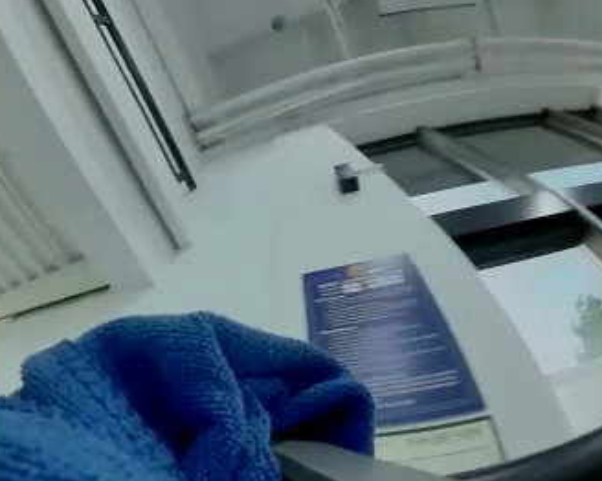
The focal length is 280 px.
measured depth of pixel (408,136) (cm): 290
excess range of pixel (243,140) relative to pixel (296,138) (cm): 44
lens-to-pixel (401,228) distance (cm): 90
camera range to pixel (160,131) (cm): 186
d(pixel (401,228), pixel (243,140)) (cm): 248
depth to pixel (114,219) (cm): 88
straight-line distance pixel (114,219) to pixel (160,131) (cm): 127
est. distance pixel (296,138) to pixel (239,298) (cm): 204
